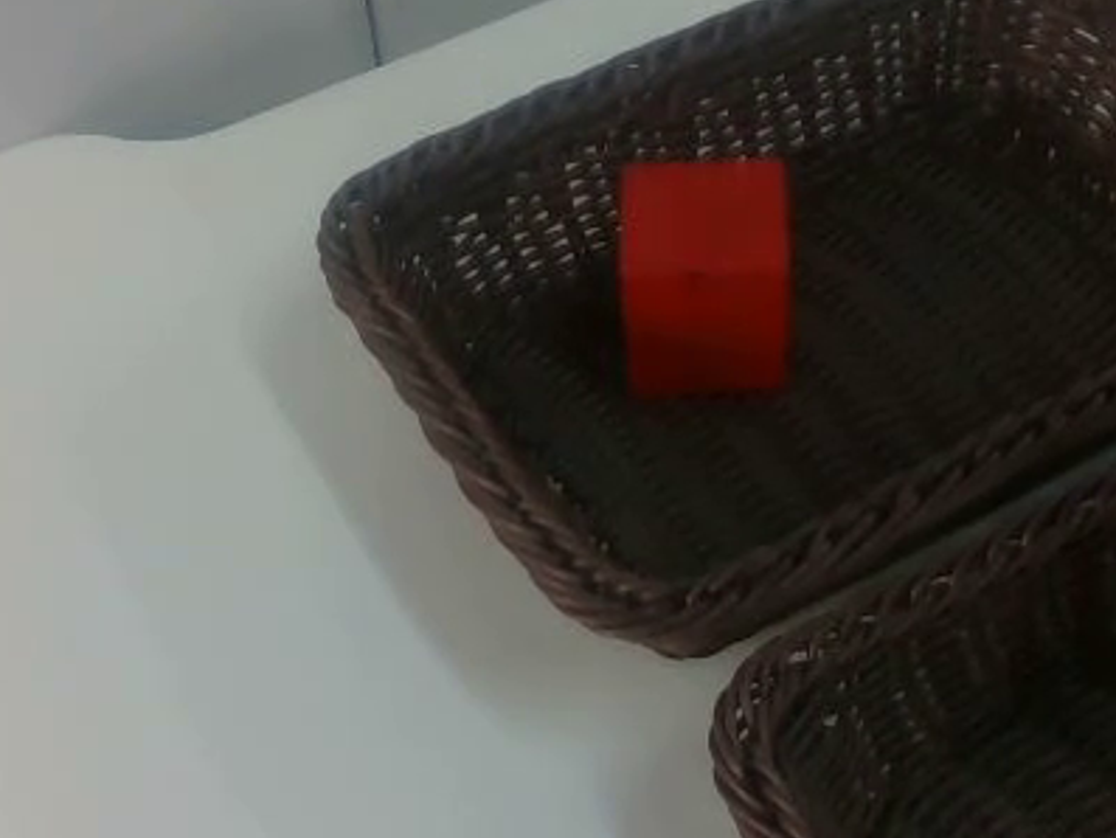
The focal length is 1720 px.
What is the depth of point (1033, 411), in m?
0.46
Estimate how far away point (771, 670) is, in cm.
42.9
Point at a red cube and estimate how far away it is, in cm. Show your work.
Position in the image: (706, 274)
Opposite edges: (700, 161), (711, 391)
Size in the image = √((711 − 700)² + (391 − 161)²) = 230 px
Actual size ≈ 6.8 cm
Distance = focal length × actual size / size in the image = 1720 × 6.8 / 230 = 50.9 cm
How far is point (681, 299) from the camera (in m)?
0.50
